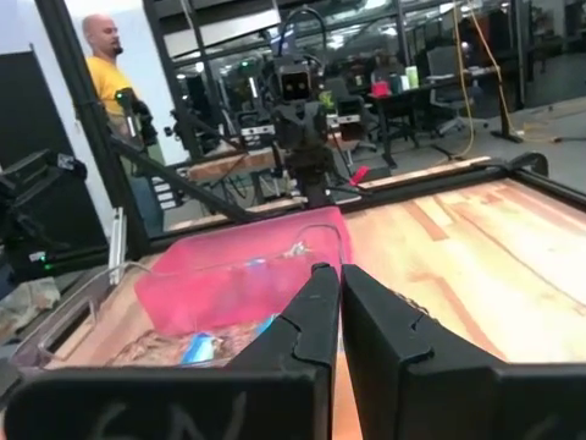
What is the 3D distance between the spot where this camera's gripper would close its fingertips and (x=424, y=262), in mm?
429

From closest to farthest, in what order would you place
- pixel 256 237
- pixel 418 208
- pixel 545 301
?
pixel 545 301 < pixel 256 237 < pixel 418 208

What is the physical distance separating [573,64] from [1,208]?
5.436 meters

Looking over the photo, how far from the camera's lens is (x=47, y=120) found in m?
2.902

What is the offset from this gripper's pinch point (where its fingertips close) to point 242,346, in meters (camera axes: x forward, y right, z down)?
(0.312, -0.067, 0.115)

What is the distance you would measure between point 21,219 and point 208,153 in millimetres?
1280

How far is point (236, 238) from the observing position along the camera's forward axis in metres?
0.621

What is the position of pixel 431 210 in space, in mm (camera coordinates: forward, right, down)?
(673, 238, -16)

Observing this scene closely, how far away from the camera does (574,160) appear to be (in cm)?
318.5

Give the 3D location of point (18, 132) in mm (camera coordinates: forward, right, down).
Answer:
(2873, -1950, -622)

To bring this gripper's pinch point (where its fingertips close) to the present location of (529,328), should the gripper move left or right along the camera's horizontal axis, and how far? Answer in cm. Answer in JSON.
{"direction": "right", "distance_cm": 19.8}

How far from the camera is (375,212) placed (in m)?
0.733

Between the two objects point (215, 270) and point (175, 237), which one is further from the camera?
point (175, 237)

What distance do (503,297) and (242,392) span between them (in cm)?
43.1

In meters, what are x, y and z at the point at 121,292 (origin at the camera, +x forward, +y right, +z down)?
(0.651, -0.276, 0.117)

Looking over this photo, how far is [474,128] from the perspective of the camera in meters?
4.757

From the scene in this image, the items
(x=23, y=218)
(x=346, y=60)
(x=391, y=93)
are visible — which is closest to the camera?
(x=23, y=218)

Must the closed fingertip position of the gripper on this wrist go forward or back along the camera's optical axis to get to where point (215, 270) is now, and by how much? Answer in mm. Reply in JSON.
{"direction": "forward", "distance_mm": 323}

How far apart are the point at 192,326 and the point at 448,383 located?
0.444m

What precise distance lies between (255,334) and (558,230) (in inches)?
16.03

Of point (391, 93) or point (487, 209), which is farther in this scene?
point (391, 93)

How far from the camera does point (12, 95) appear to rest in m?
2.819

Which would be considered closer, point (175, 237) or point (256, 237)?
point (256, 237)

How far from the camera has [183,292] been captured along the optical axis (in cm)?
44.2

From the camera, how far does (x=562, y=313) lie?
357 millimetres

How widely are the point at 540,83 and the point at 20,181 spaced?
16.903 ft

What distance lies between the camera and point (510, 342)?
1.109 ft
